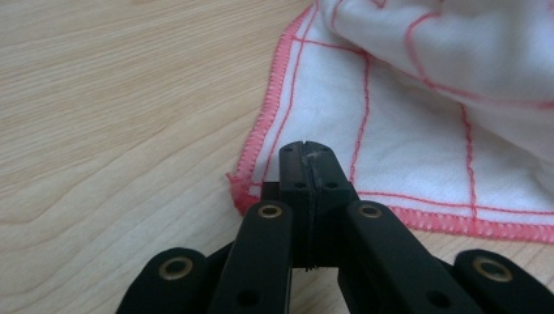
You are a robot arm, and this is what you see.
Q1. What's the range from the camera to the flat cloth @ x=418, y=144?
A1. 123mm

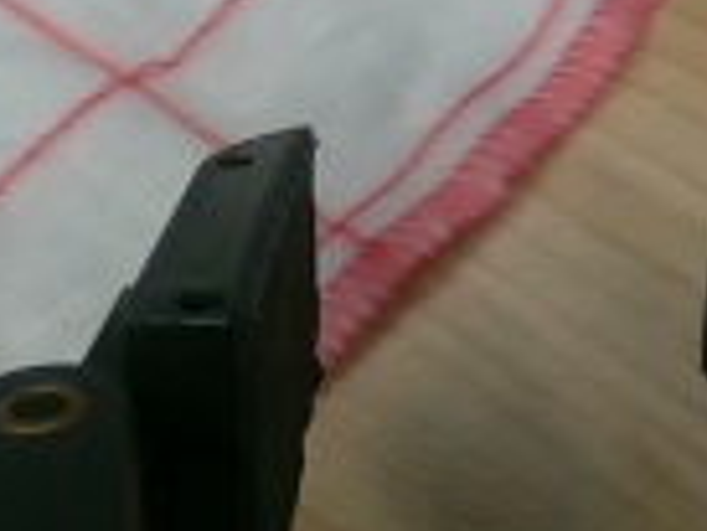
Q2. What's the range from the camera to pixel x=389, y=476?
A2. 126mm

